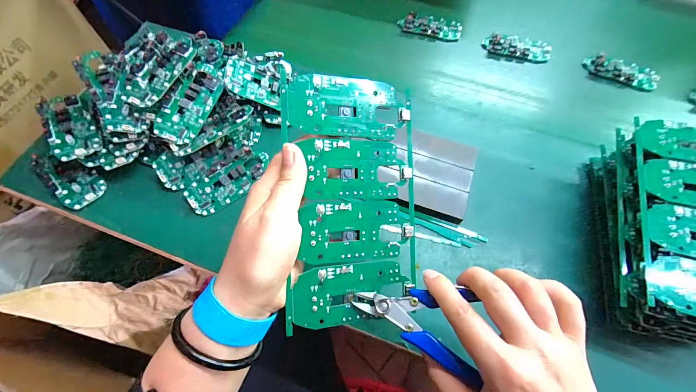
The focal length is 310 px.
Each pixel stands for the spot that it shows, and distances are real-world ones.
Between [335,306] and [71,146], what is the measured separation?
0.336 meters

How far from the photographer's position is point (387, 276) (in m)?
0.253

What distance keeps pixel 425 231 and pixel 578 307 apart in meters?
0.155

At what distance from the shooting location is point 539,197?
357 mm

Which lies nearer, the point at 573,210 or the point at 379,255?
the point at 379,255

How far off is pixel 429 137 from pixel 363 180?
0.167m

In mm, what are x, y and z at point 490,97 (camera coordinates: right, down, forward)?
(194, -134, 425)

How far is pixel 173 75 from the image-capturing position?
32.9 centimetres

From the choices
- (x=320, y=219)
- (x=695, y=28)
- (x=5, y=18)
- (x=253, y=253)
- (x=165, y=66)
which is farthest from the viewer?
(x=695, y=28)

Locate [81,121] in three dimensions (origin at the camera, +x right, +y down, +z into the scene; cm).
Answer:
(-30.1, -8.4, 35.1)

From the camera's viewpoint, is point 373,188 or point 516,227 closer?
point 373,188

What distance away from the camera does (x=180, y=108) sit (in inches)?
13.44

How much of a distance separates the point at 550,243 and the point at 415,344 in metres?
0.209

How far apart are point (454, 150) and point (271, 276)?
0.883ft

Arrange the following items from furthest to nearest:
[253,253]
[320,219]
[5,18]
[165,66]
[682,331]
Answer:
[5,18] > [165,66] > [682,331] > [320,219] > [253,253]

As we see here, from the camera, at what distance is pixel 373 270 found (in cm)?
24.8

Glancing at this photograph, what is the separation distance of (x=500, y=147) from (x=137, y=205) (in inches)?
16.81

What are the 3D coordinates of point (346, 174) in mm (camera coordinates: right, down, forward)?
(-1, -17, 241)

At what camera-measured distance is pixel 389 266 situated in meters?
0.254

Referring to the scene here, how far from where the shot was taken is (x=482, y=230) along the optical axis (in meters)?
0.339

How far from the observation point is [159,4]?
0.495 metres

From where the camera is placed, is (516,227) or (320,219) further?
(516,227)

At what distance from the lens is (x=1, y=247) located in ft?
1.709
